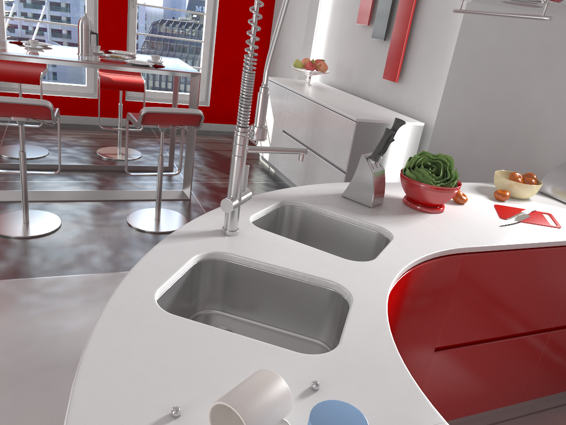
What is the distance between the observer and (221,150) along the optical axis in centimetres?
542

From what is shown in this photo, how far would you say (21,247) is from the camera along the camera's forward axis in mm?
2885

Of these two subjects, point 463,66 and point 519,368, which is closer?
point 519,368

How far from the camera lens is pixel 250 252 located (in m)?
1.32

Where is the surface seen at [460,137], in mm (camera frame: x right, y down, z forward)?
(1160, -490, 3209)

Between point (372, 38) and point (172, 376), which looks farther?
point (372, 38)

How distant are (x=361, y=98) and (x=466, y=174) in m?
1.59

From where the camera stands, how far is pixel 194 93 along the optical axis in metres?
3.66

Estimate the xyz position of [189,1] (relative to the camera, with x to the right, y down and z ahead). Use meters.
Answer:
(-1.08, -2.42, 5.63)

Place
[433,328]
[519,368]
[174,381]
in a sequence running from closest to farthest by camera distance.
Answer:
[174,381] < [433,328] < [519,368]

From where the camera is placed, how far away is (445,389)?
6.07ft

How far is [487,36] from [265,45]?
354 cm

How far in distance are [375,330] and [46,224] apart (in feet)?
8.94

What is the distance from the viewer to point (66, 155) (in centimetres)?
452

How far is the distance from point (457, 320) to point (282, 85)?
3347 mm

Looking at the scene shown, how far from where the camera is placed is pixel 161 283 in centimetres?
111

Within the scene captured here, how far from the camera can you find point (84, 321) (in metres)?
2.34

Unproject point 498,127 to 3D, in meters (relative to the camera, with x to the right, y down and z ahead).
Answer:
(1.29, -0.51, 2.92)

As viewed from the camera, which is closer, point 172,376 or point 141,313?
point 172,376

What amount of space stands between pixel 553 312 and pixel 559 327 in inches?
5.8

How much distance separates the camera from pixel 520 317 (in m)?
1.85

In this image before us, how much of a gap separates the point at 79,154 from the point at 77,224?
157 centimetres

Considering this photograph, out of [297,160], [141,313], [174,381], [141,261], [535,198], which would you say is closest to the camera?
[174,381]
